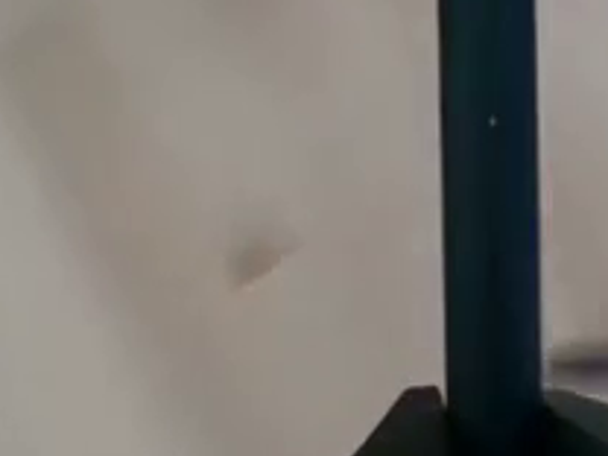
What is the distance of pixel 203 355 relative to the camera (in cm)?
34.1

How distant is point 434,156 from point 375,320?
5.9 centimetres

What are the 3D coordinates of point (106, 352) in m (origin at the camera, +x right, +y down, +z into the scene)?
(-0.069, 0.044, 0.351)

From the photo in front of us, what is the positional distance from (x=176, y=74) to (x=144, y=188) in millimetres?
43

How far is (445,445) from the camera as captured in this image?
0.09 metres

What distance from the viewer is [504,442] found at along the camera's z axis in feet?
0.31

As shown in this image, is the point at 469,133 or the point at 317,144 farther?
the point at 317,144

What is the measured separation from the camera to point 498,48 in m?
0.09

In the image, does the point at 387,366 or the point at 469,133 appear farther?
the point at 387,366

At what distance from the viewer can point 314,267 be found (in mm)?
334

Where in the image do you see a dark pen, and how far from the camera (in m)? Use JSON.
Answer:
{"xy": [483, 89], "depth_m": 0.093}

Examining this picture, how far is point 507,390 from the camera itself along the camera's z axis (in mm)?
94

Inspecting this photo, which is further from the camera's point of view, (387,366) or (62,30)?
(62,30)

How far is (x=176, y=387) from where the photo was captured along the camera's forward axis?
1.123 feet

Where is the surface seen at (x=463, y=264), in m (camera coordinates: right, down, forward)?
(0.016, 0.004, 0.095)

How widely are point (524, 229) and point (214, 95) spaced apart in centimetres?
26.6

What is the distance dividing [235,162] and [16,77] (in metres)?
0.09

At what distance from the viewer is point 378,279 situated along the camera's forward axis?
0.33 m
